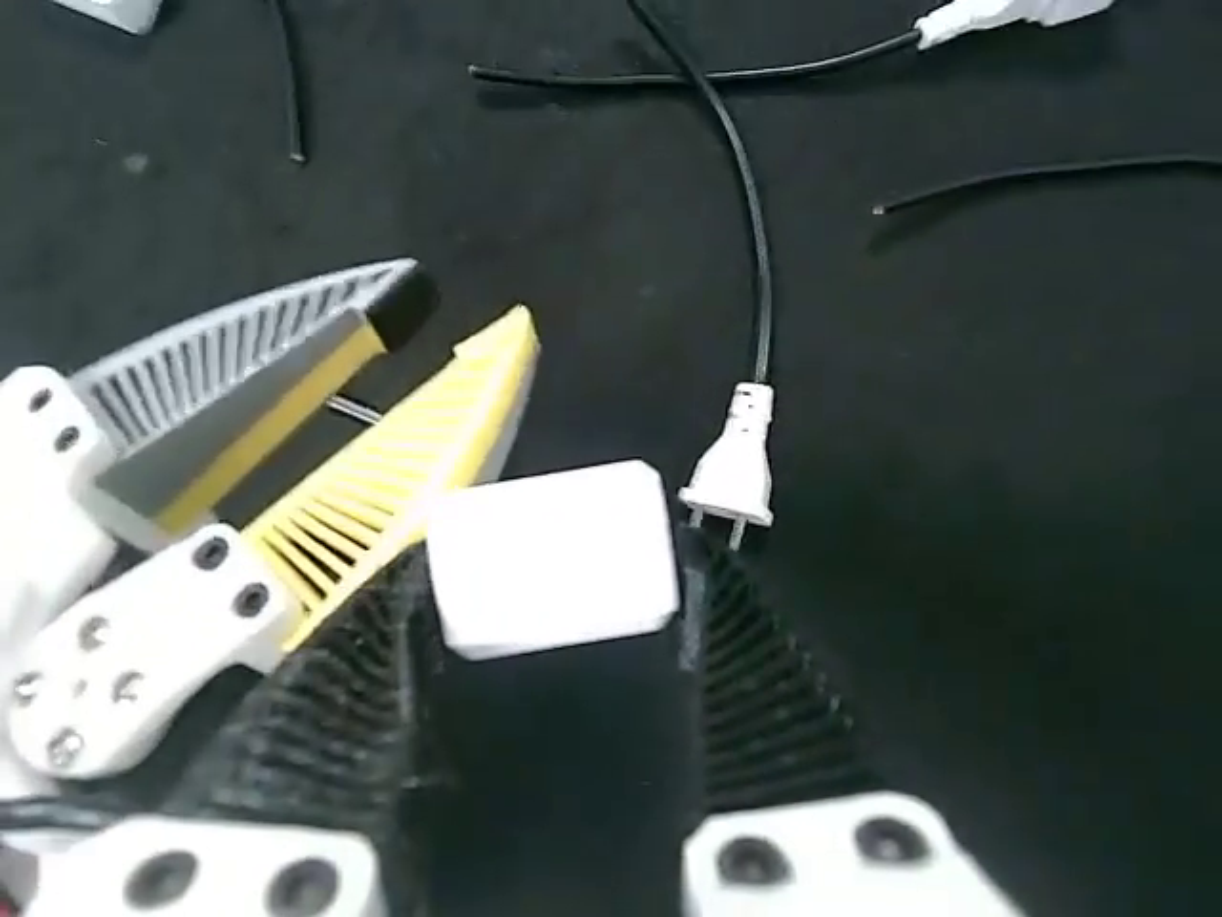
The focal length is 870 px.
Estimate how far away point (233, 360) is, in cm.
16.6
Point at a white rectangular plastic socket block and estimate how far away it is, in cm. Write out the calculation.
Pixel: (554, 545)
Edges: (433, 581), (672, 541)
Size in pixels = √((672 - 433)² + (581 - 541)²) = 242 px
Physical size ≈ 3.4 cm
Depth = focal length × physical size / size in pixels = 870 × 3.4 / 242 = 12.2 cm
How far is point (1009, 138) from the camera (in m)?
0.257
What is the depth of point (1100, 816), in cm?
23.9
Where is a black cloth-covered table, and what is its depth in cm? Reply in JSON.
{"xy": [1032, 574], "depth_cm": 24.6}
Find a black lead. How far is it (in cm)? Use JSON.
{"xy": [736, 459], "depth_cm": 23.9}
